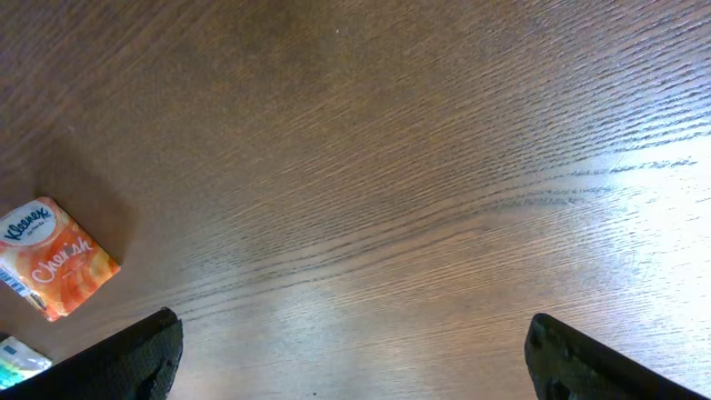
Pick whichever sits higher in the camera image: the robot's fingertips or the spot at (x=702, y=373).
The robot's fingertips
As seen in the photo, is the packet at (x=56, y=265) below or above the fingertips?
Above
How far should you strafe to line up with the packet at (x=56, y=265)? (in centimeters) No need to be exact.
Left by 21cm
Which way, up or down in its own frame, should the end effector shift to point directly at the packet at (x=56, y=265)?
Down
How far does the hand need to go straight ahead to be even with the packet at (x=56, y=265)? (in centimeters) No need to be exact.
Around 14cm
